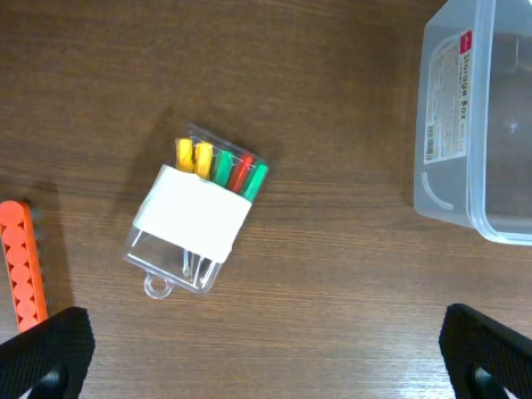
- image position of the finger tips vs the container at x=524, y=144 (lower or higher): lower
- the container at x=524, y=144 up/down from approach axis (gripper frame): 0.03 metres down
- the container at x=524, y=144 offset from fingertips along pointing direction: 0.23 metres
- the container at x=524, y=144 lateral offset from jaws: 0.22 metres right
